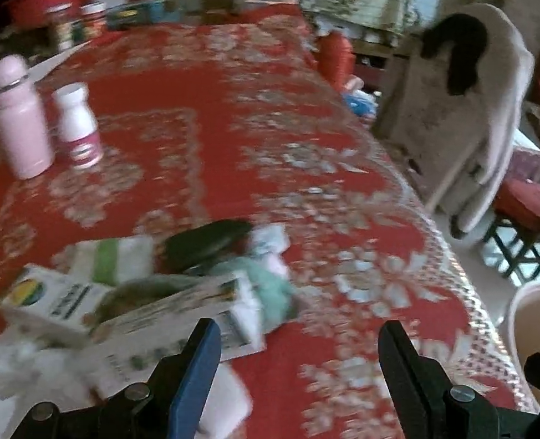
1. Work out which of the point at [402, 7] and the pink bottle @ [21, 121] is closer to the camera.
The pink bottle @ [21, 121]
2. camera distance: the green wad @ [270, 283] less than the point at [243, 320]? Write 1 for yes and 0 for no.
0
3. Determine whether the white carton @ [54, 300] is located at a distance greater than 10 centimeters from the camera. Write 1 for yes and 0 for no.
1
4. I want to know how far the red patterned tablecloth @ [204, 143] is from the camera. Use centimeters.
46.3 centimeters
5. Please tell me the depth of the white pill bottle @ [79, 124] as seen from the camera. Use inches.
14.5 inches
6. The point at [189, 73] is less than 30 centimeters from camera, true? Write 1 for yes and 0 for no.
0
